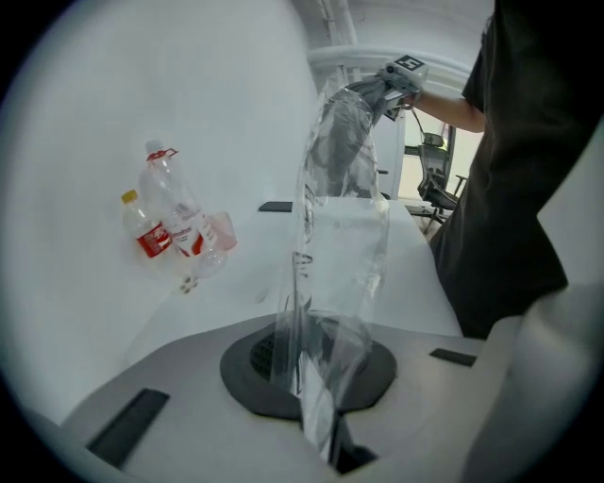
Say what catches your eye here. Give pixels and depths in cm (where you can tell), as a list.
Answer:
- clear plastic bag (326,301)
- white counter (414,274): 24.0 cm

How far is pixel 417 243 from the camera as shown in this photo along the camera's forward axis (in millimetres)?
308

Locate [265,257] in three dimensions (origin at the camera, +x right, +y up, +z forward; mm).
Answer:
(-95, -40, 354)

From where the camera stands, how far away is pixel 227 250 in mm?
388

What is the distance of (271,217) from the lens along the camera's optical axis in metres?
0.524

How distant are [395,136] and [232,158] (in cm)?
213.5

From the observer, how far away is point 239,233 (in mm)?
456

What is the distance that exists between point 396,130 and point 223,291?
2.407 metres

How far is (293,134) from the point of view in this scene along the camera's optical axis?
801mm

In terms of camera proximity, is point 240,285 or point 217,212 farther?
point 217,212

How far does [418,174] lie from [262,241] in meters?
2.727

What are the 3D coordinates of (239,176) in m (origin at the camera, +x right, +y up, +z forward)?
(-0.220, 0.223, 0.443)

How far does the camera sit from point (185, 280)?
10.69 inches

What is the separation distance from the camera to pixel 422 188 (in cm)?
154.7

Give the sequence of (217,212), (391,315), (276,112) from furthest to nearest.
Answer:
(276,112) > (217,212) > (391,315)

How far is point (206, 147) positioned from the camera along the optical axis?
0.297m

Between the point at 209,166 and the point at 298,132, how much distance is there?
838mm

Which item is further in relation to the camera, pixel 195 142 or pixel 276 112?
pixel 276 112
